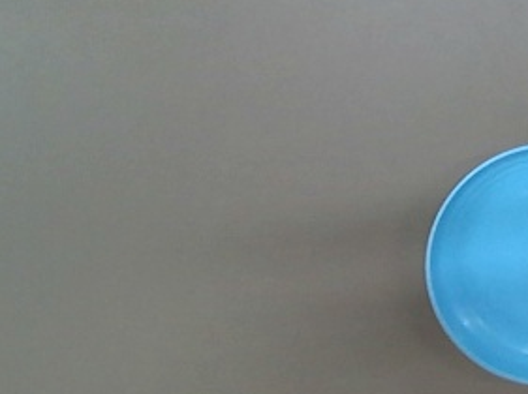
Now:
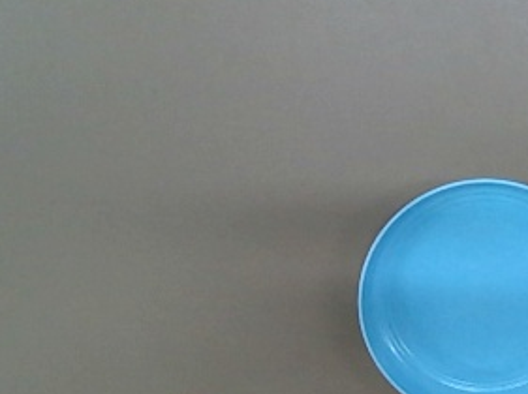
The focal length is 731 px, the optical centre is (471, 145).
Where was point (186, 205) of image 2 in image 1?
[249, 217]
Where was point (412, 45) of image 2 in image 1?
[439, 27]
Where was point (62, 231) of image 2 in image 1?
[137, 260]
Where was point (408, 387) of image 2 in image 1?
[490, 359]
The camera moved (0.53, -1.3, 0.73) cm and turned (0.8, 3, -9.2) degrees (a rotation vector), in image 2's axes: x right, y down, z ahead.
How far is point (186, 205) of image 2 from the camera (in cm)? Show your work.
Match in image 1: (249, 217)
Lens distortion: small
Without the rotation = (249, 217) rotated by (-0.8, -3, 9.2) degrees = (197, 188)
Shift in y = 188 − 205 = -17 px
Pixels from centre = 188 − 145 = 43 px
Depth = (focal length × move down − pixels from centre × move ahead) / shift = (731 × (-1.3) − 43 × 0.73) / (-17) = (-950.3 − 31.39) / (-17) = -981.69 / (-17) = 57.7 cm
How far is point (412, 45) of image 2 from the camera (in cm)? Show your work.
Match in image 1: (439, 27)
Lens distortion: small
Without the rotation = (439, 27) rotated by (-0.8, -3, 9.2) degrees = (419, 30)
Shift in y = 30 − 45 = -15 px
Pixels from centre = 30 − 145 = -115 px
Depth = (focal length × move down − pixels from centre × move ahead) / shift = (731 × (-1.3) − (-115) × 0.73) / (-15) = (-950.3 − (-83.95)) / (-15) = -866.35 / (-15) = 57.8 cm
